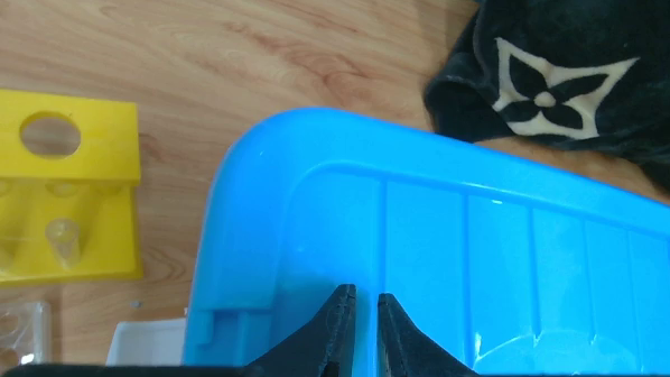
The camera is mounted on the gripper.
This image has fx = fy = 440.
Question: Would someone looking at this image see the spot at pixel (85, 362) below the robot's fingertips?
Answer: Yes.

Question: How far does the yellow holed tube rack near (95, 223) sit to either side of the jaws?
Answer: 16.3 cm left.

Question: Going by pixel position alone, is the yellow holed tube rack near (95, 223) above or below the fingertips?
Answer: Above.

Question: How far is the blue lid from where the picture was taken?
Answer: 19.9 cm.

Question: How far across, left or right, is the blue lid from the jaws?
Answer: 7.6 cm right.

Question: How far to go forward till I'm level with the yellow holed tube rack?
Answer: 9.1 cm.

